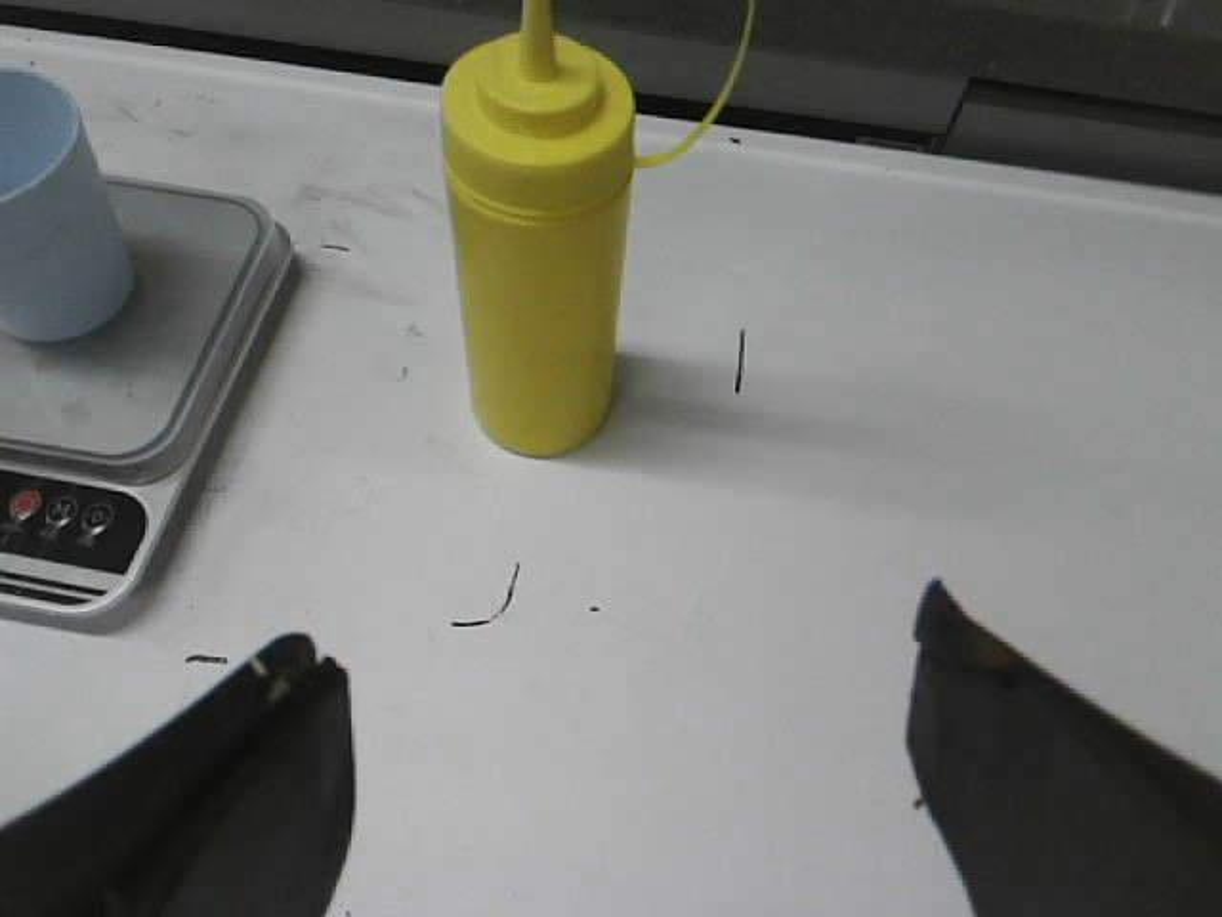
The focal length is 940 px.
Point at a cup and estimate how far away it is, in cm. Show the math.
Position in the image: (65, 262)
Edges: (66, 94), (66, 339)
Apparent span = 339 - 94 = 245 px
Actual span ≈ 9.4 cm
Depth = focal length · actual span / apparent span = 940 · 9.4 / 245 = 36.1 cm
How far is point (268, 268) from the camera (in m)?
0.429
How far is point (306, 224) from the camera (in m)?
0.481
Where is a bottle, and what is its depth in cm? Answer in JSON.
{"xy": [537, 109], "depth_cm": 27.6}
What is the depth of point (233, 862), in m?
0.086
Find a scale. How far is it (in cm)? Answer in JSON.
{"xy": [111, 411], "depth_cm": 37.1}
